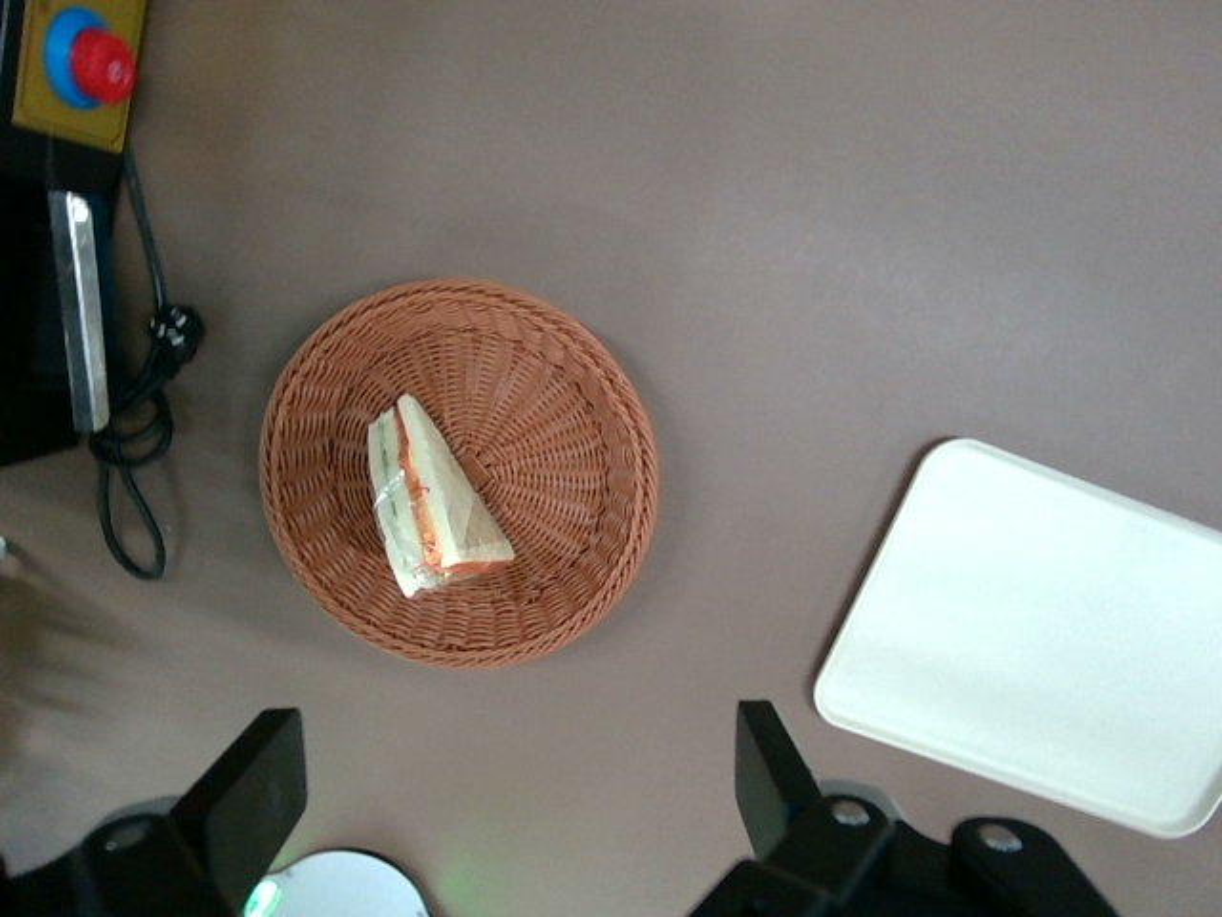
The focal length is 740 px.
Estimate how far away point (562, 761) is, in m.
0.66
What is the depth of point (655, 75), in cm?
52.9
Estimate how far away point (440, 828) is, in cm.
67.9
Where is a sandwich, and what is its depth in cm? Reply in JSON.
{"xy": [428, 499], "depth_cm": 50.3}
